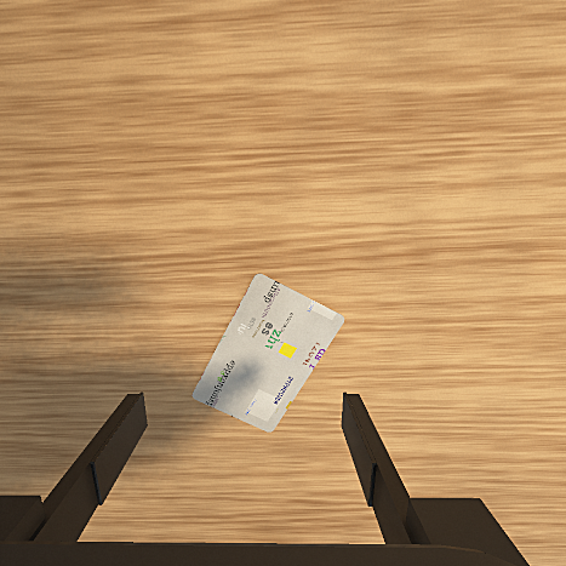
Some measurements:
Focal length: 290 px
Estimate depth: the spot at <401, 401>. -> The spot at <401, 401> sits about 0.172 m away.
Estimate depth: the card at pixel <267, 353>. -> The card at pixel <267, 353> sits about 0.160 m away.
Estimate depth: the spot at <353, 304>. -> The spot at <353, 304> sits about 0.155 m away.
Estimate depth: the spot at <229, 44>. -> The spot at <229, 44> sits about 0.123 m away.
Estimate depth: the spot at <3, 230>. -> The spot at <3, 230> sits about 0.138 m away.
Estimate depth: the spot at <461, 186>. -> The spot at <461, 186> sits about 0.142 m away.
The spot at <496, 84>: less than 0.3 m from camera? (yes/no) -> Yes
